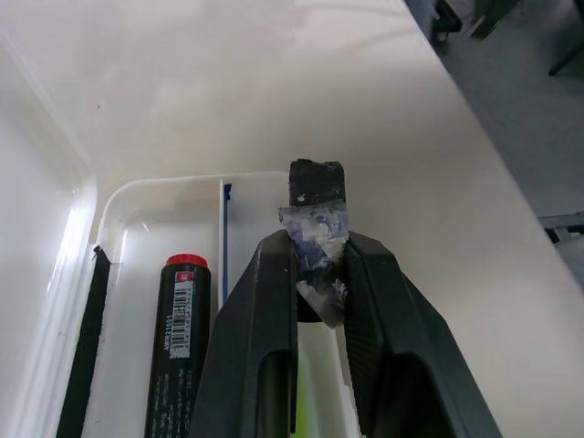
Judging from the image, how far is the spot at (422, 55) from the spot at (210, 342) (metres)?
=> Roughly 0.251 meters in a straight line.
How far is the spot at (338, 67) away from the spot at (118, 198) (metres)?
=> Roughly 0.159 meters.
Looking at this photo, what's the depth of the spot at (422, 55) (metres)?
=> The depth is 0.246 meters.
